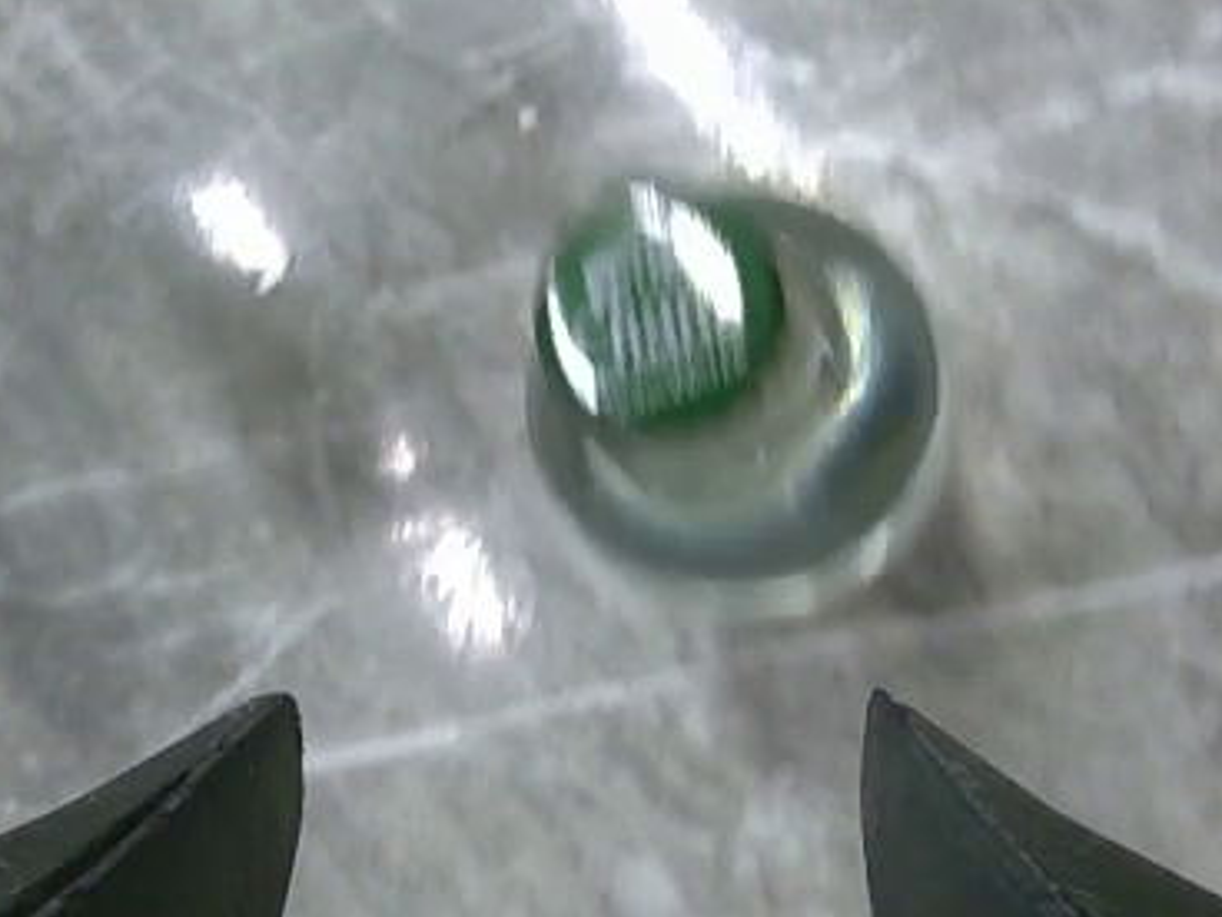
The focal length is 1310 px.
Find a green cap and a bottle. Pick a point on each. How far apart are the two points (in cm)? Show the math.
Green cap: at (665, 307), depth ~ 13.4 cm
Bottle: at (738, 377), depth ~ 13.6 cm
Gap across the image ~ 1.0 cm
Depth gap = 13.6 - 13.4 = 0.2 cm
Straight-line distance = sqrt(gap across the image**2 + depth gap**2) = sqrt(1.0**2 + 0.2**2) = 1.0 cm
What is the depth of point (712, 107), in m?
0.305
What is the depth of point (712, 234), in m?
0.135
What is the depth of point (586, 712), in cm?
30.9
